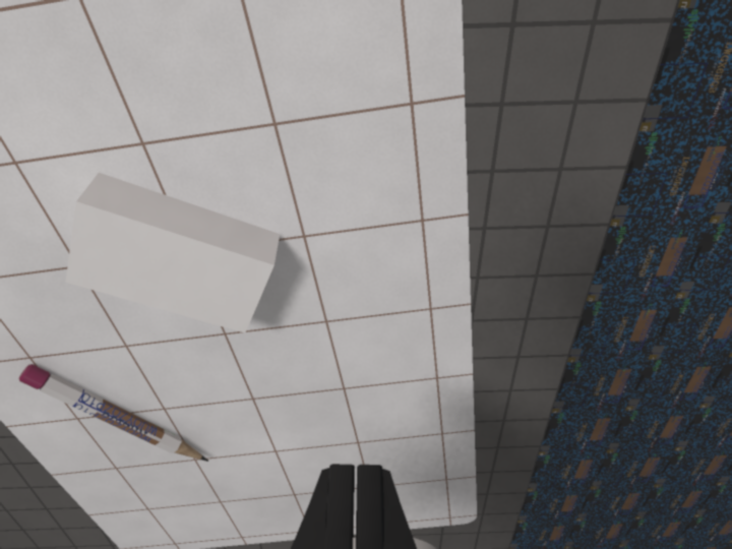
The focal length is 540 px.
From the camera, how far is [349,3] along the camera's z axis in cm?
15.4

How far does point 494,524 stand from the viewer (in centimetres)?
34.5

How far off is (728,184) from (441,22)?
3.159 feet

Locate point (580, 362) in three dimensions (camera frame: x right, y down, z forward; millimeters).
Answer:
(470, 193, 1183)

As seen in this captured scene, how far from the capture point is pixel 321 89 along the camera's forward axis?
169mm

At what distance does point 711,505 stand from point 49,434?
6.121 feet

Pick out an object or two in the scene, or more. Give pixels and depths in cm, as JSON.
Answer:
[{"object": "pencil", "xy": [106, 411], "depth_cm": 25.5}, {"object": "block", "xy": [169, 253], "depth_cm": 18.3}]

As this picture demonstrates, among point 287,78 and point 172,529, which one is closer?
point 287,78

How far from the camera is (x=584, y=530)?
1664 millimetres

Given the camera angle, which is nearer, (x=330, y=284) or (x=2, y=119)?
(x=2, y=119)

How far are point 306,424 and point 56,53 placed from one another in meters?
0.193

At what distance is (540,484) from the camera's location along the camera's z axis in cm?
149.3

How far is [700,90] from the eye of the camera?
81.1 centimetres

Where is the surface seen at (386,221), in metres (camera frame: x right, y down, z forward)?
(0.008, -0.020, 0.200)

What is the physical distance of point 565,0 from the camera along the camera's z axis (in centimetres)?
15.5

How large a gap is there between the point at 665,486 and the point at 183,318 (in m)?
1.684

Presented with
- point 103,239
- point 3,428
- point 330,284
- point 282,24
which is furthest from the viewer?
point 3,428

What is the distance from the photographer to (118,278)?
18.9 centimetres
